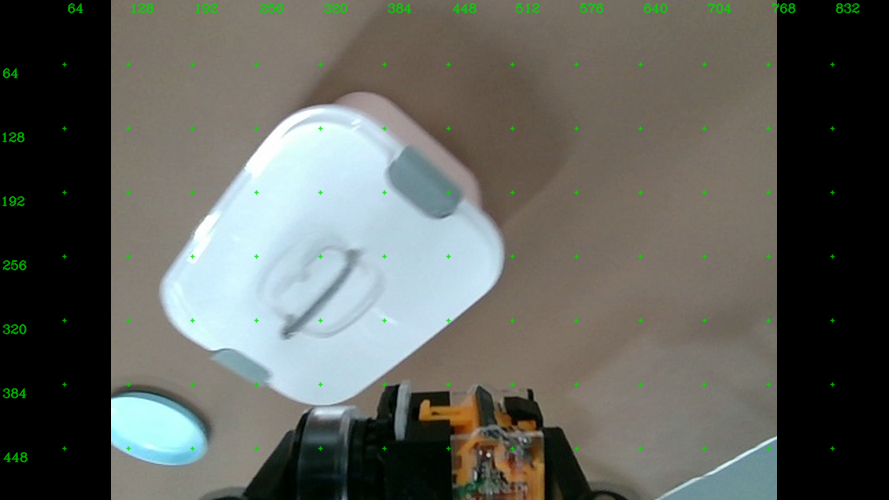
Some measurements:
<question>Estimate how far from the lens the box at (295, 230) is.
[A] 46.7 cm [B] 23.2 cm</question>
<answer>[A] 46.7 cm</answer>
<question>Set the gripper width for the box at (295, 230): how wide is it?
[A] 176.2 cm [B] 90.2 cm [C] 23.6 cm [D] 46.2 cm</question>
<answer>[C] 23.6 cm</answer>
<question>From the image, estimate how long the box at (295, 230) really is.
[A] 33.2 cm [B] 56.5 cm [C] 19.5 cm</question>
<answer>[A] 33.2 cm</answer>
